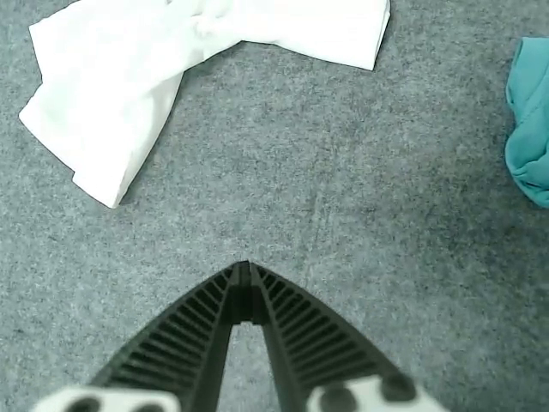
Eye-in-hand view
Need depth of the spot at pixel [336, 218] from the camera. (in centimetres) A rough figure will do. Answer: 29cm
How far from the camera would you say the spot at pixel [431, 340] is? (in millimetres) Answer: 262mm
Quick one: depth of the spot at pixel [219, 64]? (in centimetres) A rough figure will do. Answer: 33cm
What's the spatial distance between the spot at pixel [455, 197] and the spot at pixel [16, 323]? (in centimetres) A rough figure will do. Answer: 36cm
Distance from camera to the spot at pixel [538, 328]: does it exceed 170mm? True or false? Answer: true
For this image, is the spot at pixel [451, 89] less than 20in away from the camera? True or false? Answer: true
